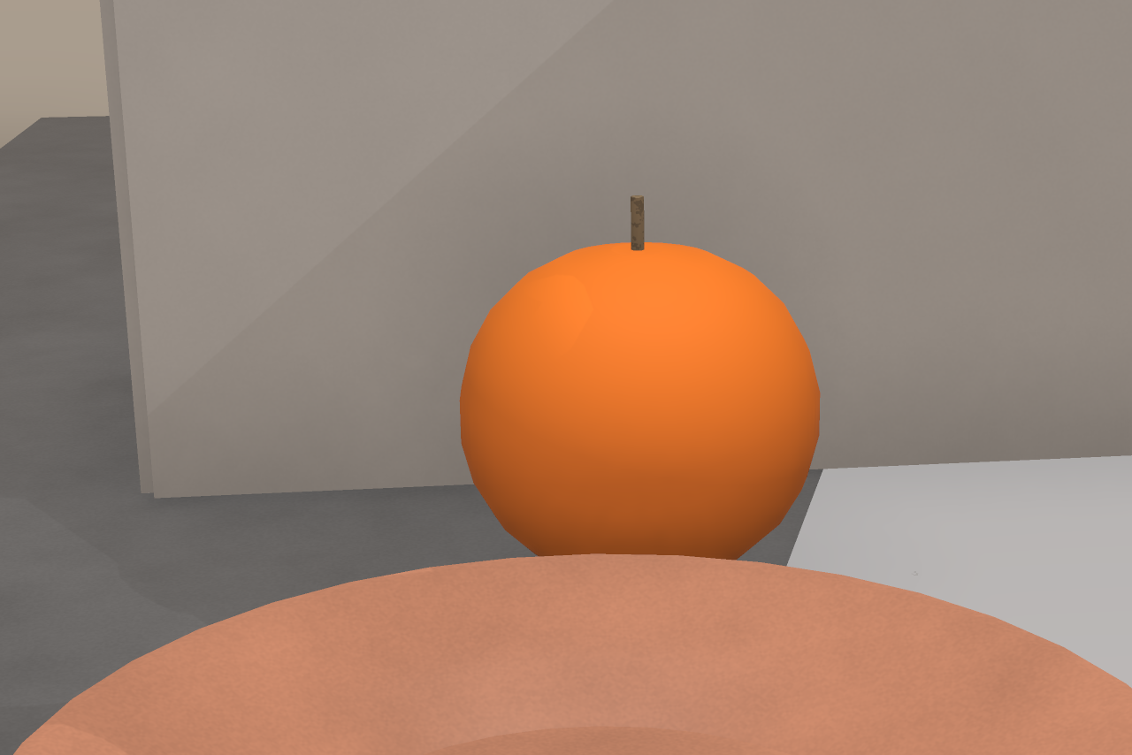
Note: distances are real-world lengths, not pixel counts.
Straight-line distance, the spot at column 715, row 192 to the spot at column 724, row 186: 0.1 in.
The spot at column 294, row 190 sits 16.7 in from the camera.
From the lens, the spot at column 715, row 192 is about 17.0 in away.
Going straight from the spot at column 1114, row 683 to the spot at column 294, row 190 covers 8.1 in.
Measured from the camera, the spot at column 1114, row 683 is 11.8 in away.
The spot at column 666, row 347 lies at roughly 14.1 in from the camera.
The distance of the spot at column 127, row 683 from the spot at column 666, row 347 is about 4.4 in.
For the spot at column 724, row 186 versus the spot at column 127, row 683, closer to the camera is the spot at column 127, row 683.
